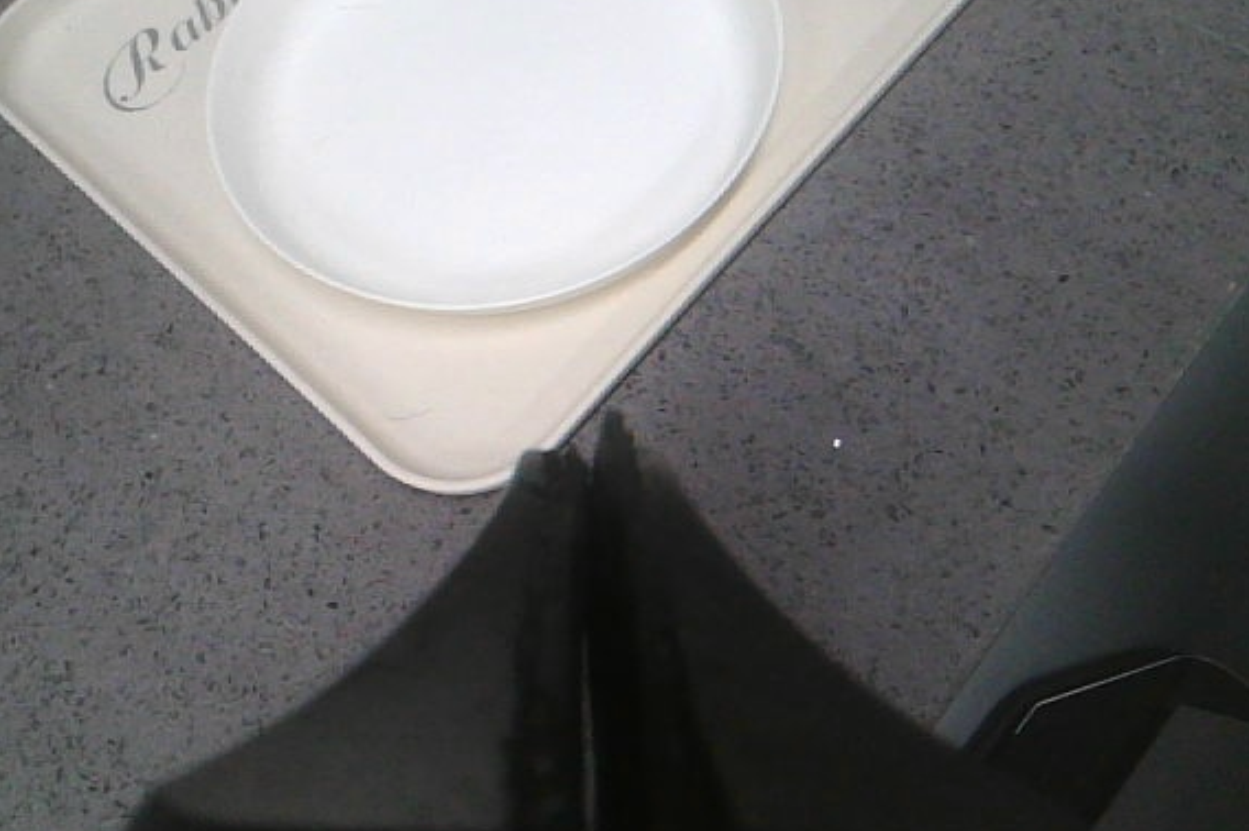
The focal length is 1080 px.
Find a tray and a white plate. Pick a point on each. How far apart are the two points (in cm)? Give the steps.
Tray: at (93, 62), depth ≈ 39.0 cm
White plate: at (498, 78), depth ≈ 36.2 cm
Offset across the image ≈ 14.8 cm
Depth offset = 39.0 − 36.2 = 2.8 cm
Straight-line distance = √(offset across the image² + depth offset²) = √(14.8² + 2.8²) = 15.1 cm
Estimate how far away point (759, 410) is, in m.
0.300
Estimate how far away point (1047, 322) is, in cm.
30.2
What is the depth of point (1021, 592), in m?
0.269
